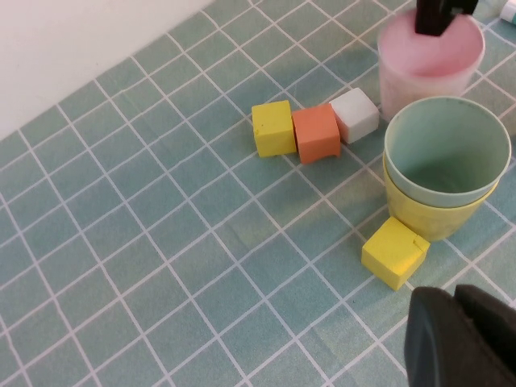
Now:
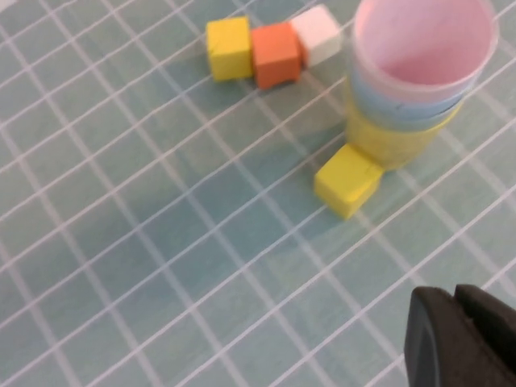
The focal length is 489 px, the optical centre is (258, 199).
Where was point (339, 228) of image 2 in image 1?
[387, 298]
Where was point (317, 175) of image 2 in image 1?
[364, 246]
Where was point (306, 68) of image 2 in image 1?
[347, 144]
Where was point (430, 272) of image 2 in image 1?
hidden
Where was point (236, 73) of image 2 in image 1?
[280, 151]
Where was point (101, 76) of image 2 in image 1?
[156, 155]
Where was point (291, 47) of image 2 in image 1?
[331, 127]
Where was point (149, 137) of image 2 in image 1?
[200, 211]
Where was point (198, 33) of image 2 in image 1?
[243, 115]
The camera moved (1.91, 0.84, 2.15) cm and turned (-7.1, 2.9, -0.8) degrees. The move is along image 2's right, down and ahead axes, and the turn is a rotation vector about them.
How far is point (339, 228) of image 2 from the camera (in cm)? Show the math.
Same point in image 1: (387, 298)
Lens distortion: small
Corrected for the turn = (387, 298) rotated by (7.1, -2.9, 0.8) degrees = (358, 237)
Disparity in x = 358 - 339 = 19 px
Pixels from centre = 358 - 258 = 100 px
Depth = (focal length × move right - pixels from centre × move ahead) / disparity = (489 × 1.91 - 100 × 2.15) / 19 = (933.99 - 215) / 19 = 718.99 / 19 = 37.8 cm
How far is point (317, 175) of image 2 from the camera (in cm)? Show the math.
Same point in image 1: (364, 246)
Lens distortion: small
Corrected for the turn = (364, 246) rotated by (7.1, -2.9, 0.8) degrees = (338, 186)
Disparity in x = 338 - 317 = 21 px
Pixels from centre = 338 - 258 = 80 px
Depth = (focal length × move right - pixels from centre × move ahead) / disparity = (489 × 1.91 - 80 × 2.15) / 21 = (933.99 - 172) / 21 = 761.99 / 21 = 36.3 cm
